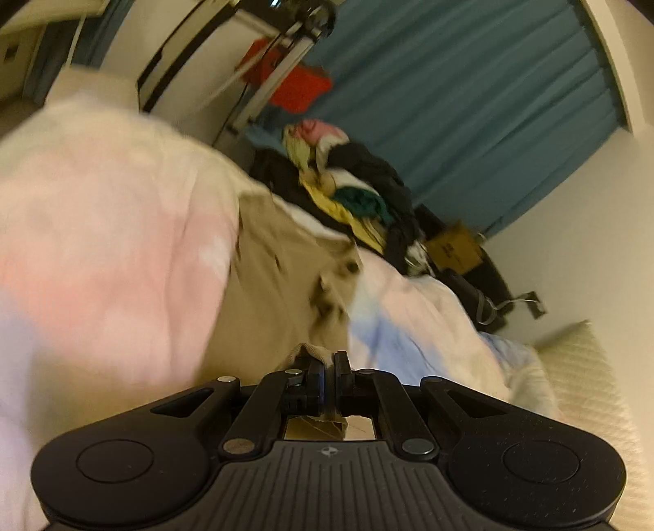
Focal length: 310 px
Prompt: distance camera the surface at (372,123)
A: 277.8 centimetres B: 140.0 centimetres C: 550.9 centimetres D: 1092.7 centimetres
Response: B: 140.0 centimetres

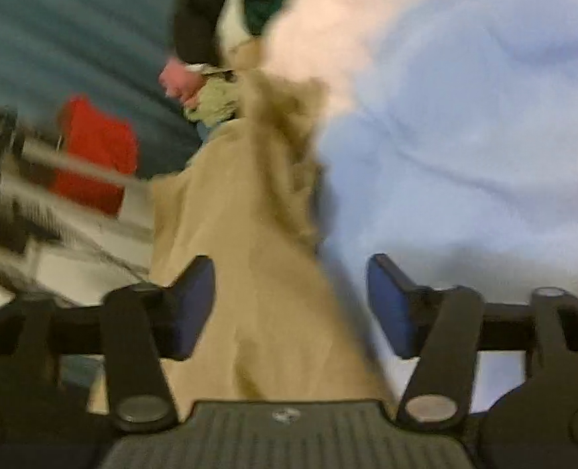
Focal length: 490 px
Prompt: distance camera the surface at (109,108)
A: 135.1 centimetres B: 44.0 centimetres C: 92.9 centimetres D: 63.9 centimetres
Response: A: 135.1 centimetres

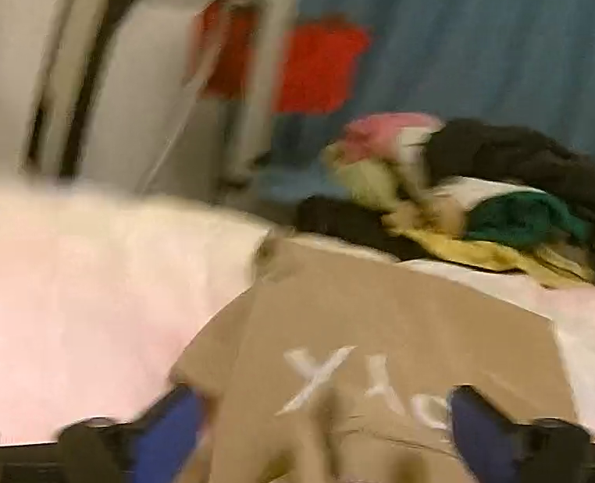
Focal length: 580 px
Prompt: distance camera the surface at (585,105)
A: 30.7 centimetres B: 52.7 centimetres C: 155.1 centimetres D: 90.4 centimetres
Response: C: 155.1 centimetres

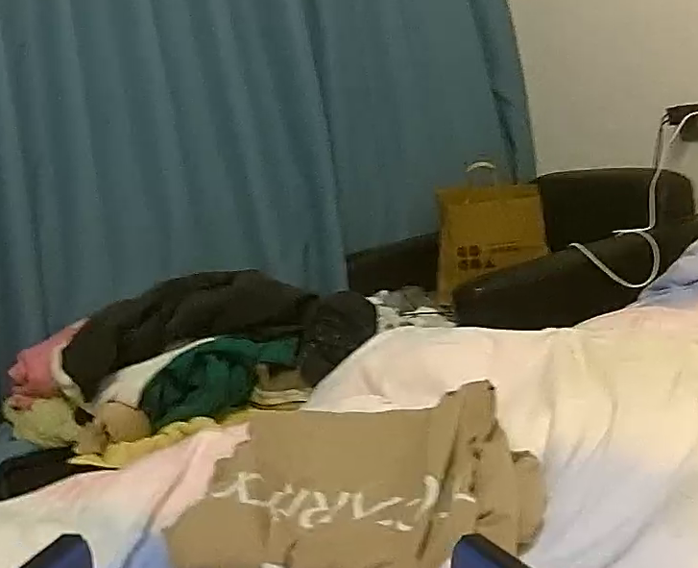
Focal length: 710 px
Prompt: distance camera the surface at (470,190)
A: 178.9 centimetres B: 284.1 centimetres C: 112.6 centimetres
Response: A: 178.9 centimetres

